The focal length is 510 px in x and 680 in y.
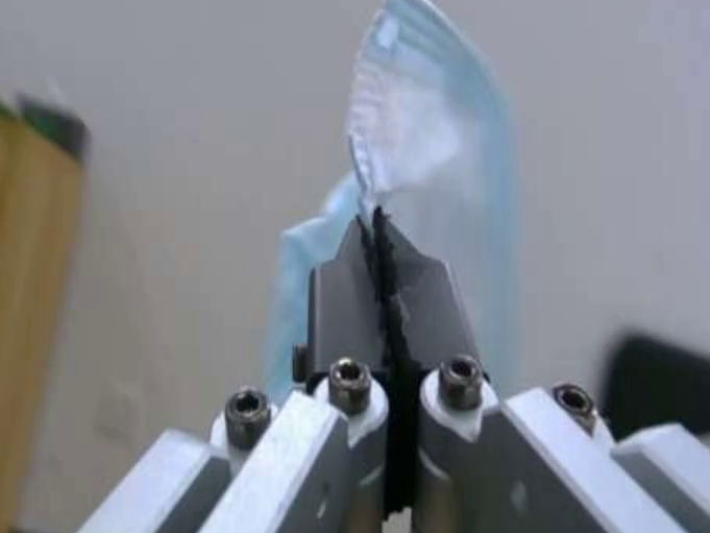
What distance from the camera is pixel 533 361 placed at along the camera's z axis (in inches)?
65.37

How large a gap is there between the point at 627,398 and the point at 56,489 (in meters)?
1.735

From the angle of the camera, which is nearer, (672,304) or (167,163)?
(167,163)

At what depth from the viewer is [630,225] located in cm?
172.2

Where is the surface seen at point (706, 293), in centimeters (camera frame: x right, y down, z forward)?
(118.9, 6.8, 177.6)

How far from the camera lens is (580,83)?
168.3 cm

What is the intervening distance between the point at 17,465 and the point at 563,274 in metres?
1.615

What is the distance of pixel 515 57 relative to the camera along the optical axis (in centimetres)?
163.2

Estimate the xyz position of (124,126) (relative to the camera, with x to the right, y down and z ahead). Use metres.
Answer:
(-0.644, -0.293, 1.362)

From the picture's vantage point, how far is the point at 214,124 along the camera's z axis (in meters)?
1.417

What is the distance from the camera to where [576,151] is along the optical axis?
1681 millimetres

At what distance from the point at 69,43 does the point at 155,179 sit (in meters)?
0.362

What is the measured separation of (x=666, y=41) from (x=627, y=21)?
0.156 m

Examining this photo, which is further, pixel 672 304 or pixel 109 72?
pixel 672 304

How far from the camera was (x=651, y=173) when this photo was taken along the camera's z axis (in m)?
1.739

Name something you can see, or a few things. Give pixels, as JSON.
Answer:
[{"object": "pleated pale-blue mask", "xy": [434, 190]}]

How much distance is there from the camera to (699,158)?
1.776 m
